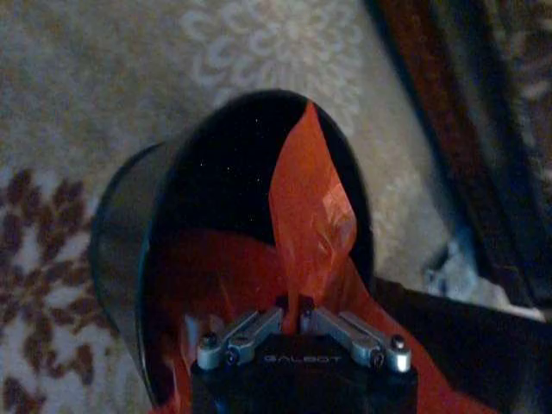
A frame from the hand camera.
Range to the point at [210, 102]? 449mm.
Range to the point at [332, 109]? 621mm.
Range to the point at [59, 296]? 328mm.
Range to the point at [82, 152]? 344mm.
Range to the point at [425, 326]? 586mm.
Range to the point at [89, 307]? 344mm.
